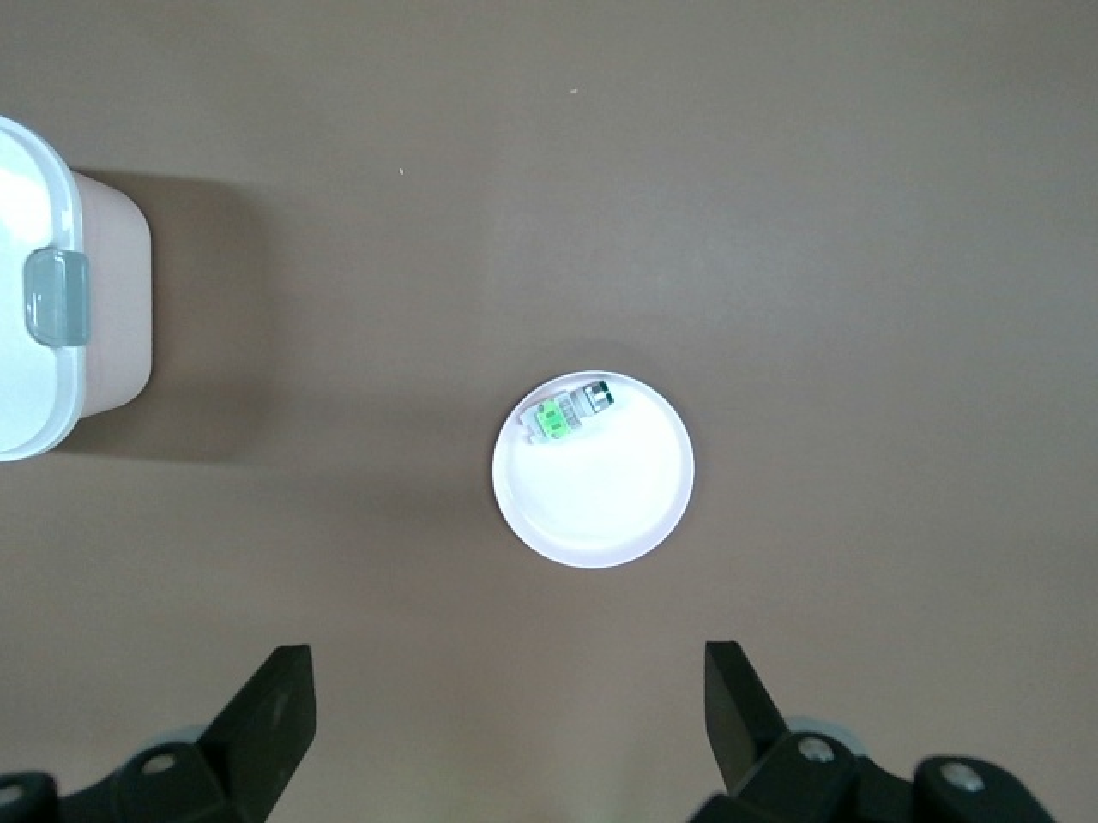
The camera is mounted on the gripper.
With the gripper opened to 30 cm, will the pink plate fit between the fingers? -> yes
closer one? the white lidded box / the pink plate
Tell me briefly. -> That's the white lidded box.
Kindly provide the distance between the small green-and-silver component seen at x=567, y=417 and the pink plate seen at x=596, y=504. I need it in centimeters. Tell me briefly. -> Around 9.6 cm, point to point.
